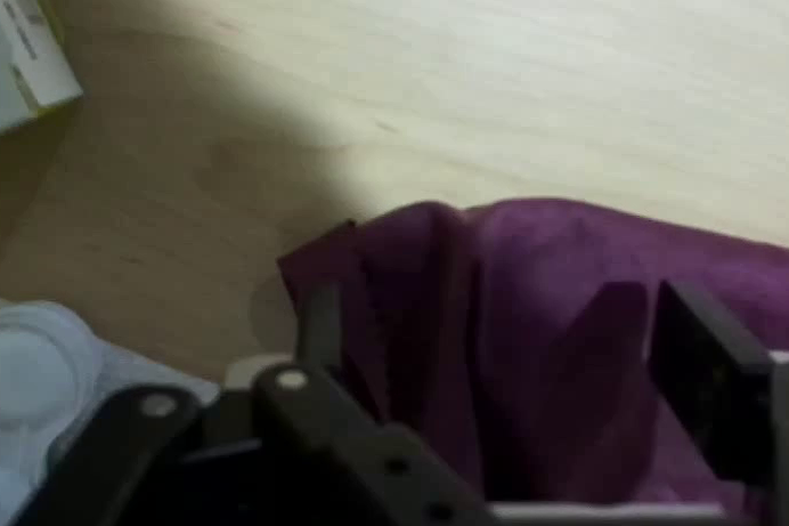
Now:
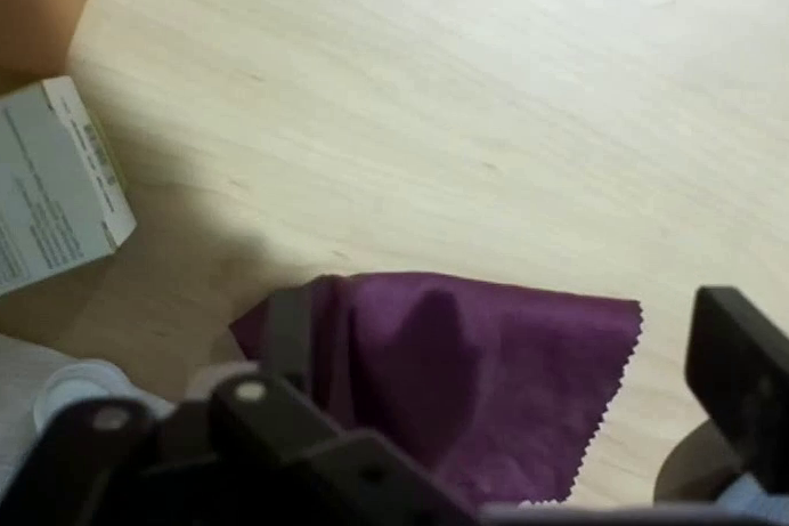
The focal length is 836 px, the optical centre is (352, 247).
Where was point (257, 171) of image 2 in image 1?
[257, 5]
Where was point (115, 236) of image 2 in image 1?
[38, 92]
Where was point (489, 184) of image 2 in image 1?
[607, 7]
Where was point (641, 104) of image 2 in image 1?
out of view
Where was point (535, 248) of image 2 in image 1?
[676, 103]
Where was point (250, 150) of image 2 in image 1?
out of view
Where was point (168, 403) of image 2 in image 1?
[149, 360]
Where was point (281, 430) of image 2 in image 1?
on the gripper
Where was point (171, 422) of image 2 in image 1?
on the gripper
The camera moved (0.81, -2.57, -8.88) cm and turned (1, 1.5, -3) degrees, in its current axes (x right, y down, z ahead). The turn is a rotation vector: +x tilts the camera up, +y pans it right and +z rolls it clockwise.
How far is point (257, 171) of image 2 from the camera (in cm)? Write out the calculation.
Same point in image 1: (257, 5)
Lens distortion: small
Without the rotation = (257, 5) rotated by (-1, -1.5, 3) degrees = (248, 15)
Parallax in y = 15 - 171 = -156 px
Pixels from centre = 15 - 247 = -232 px
Depth = (focal length * move down - pixels from centre * move ahead) / parallax = (836 * (-2.57) - (-232) * (-8.88)) / (-156) = (-2148.52 - 2060.16) / (-156) = -4208.68 / (-156) = 27.0 cm
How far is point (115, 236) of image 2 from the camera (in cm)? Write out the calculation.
Same point in image 1: (38, 92)
Lens distortion: small
Without the rotation = (38, 92) rotated by (-1, -1.5, 3) degrees = (22, 89)
Parallax in y = 89 - 236 = -147 px
Pixels from centre = 89 - 247 = -158 px
Depth = (focal length * move down - pixels from centre * move ahead) / parallax = (836 * (-2.57) - (-158) * (-8.88)) / (-147) = (-2148.52 - 1403.04) / (-147) = -3551.56 / (-147) = 24.2 cm
